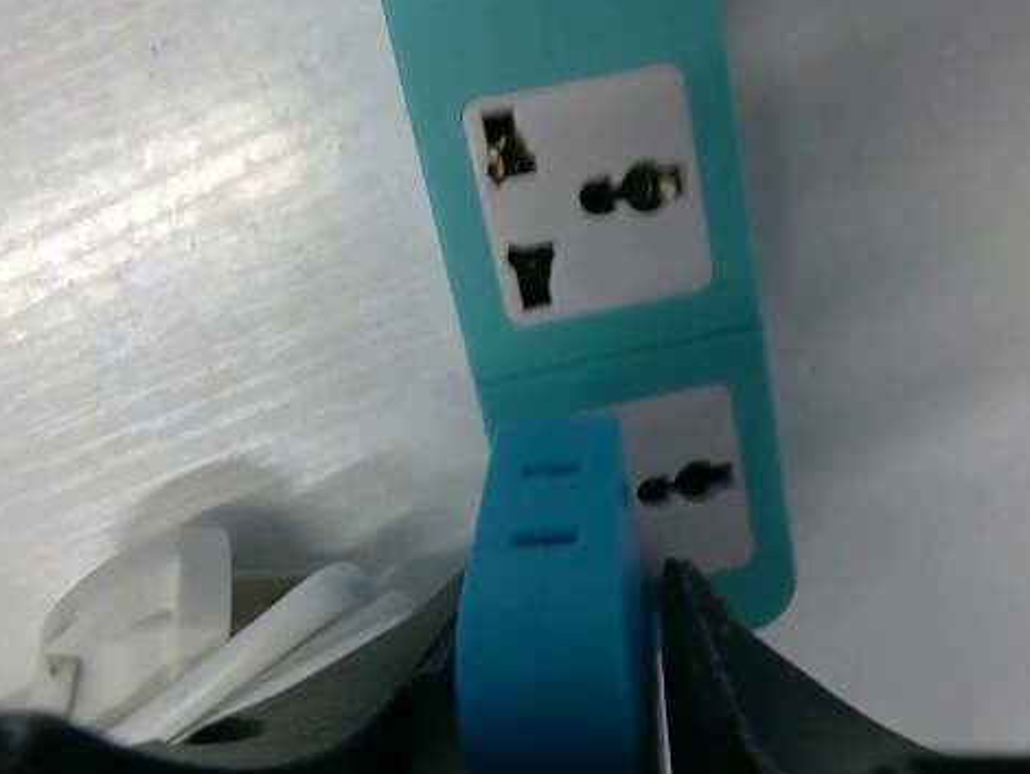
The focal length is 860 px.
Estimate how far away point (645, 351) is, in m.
0.140
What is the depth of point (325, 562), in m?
0.173
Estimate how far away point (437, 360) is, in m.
0.165
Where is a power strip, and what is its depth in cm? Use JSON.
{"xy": [562, 66], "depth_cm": 12.5}
